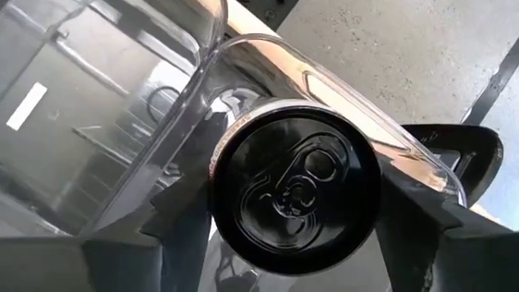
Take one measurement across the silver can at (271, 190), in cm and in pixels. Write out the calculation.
Real size ≈ 5.1 cm
Opposite edges: (212, 190), (380, 190)
Size in pixels = 380 − 212 = 168 px
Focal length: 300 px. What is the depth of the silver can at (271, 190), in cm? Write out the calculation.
Depth = focal length × real size / size in pixels = 300 × 5.1 / 168 = 9.1 cm
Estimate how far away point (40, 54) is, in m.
0.234
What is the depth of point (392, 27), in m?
1.186
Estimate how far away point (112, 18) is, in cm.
24.2
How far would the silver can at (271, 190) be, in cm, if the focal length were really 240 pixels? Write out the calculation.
Depth = focal length × real size / size in pixels = 240 × 5.1 / 168 = 7.3 cm
